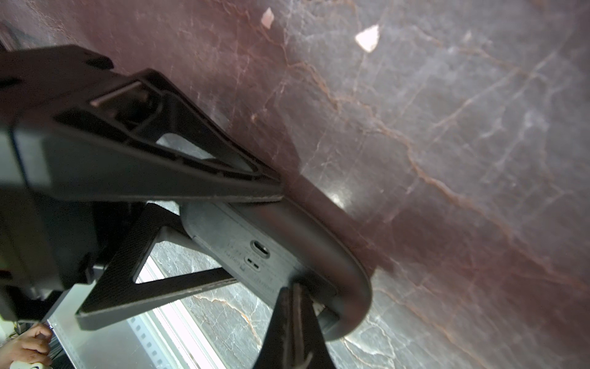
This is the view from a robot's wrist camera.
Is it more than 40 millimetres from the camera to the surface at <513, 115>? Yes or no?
Yes
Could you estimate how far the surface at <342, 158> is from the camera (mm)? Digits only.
99
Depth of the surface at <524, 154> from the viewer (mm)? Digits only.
72
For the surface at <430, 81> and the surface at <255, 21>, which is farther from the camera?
surface at <255, 21>
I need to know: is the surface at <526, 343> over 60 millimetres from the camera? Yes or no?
Yes
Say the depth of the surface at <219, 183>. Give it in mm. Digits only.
81
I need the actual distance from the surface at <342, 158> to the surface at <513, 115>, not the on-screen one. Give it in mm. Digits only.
60
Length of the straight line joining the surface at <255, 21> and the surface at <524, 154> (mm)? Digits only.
122
